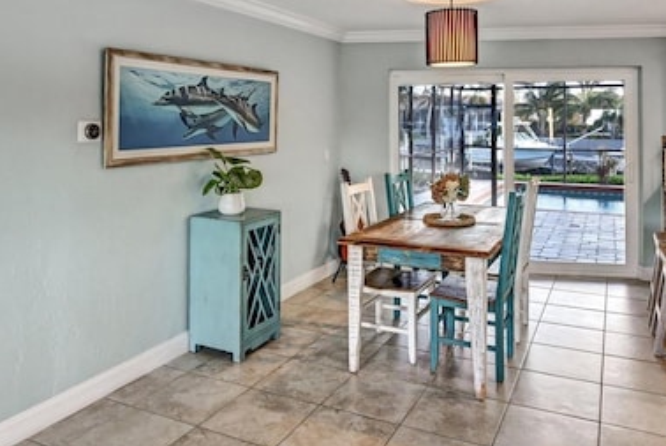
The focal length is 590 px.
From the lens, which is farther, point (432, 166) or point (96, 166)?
point (432, 166)

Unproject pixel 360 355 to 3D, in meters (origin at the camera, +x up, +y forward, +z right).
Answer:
(-0.80, 3.67, 0.17)

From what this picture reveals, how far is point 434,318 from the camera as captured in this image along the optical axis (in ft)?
11.1

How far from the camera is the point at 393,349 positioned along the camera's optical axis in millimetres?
3800

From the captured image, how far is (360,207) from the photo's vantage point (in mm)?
4175

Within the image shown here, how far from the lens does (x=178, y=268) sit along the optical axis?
12.1 ft

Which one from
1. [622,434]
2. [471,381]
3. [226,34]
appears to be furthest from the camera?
[226,34]

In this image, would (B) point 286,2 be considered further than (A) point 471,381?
Yes

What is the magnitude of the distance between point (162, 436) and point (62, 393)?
605mm

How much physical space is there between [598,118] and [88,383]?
4.57m

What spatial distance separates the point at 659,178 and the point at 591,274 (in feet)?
3.37

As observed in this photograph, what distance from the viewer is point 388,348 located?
12.6 feet

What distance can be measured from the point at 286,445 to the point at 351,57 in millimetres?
3946

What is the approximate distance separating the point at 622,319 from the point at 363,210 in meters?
2.03

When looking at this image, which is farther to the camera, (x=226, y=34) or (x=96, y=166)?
(x=226, y=34)

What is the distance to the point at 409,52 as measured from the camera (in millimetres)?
5531

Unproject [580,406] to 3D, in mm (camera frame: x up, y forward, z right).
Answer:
(-927, 3026, 1260)

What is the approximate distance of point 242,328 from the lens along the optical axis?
3.62 metres

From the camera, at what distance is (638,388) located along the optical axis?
10.5 ft

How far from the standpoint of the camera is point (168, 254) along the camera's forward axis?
11.9ft

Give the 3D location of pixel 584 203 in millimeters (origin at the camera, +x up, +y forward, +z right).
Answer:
(183, 5448, 2339)

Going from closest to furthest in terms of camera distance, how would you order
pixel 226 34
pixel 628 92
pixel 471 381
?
1. pixel 471 381
2. pixel 226 34
3. pixel 628 92

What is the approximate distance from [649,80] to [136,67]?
4209 mm
